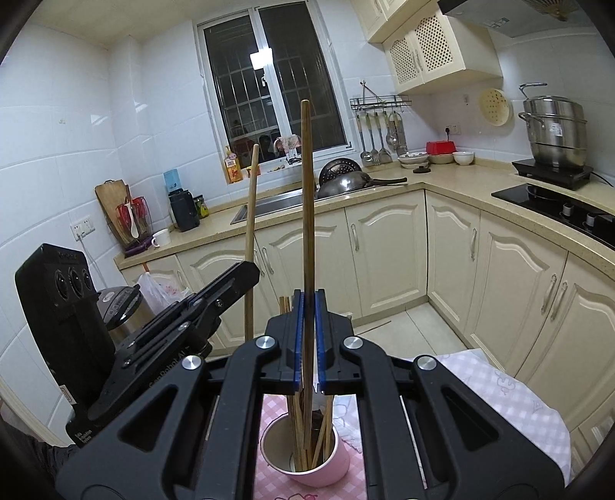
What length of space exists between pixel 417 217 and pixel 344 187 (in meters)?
0.411

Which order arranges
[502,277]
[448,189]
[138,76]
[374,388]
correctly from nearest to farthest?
[374,388] → [502,277] → [448,189] → [138,76]

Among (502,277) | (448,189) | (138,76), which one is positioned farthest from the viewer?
(138,76)

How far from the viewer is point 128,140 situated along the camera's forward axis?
113.1cm

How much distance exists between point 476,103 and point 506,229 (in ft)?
3.192

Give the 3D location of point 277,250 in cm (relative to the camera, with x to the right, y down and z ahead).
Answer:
(-15.2, 6.4, 111.1)

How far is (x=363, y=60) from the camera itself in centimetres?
132.1

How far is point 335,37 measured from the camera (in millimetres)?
1241

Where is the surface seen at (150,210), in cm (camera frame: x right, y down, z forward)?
(-104.6, -17.4, 130.6)

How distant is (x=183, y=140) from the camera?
136.1 centimetres

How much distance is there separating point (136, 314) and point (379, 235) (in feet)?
3.724

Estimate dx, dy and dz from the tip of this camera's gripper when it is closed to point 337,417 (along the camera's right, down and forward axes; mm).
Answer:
(40, 231, 145)

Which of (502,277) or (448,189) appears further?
(448,189)

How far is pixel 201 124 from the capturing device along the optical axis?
1.358m

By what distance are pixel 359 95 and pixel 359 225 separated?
3.209 feet

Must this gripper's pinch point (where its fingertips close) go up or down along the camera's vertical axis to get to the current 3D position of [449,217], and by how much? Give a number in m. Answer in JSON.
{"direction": "up", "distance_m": 0.125}

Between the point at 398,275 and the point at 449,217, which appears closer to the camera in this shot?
the point at 449,217

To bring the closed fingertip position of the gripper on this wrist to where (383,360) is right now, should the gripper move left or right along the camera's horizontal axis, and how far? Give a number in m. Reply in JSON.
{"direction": "right", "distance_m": 0.023}

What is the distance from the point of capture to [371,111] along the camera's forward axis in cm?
145.5

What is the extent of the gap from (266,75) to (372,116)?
0.807 metres

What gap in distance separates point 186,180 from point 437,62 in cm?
171.7

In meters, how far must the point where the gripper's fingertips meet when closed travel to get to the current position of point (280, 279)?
1.060

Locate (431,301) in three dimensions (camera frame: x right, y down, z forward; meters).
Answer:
(0.772, 0.410, 1.324)

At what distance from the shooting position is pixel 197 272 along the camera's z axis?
1.103 meters

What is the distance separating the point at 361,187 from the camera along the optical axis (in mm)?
1162

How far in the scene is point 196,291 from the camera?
1131mm

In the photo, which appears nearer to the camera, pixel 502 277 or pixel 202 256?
pixel 502 277
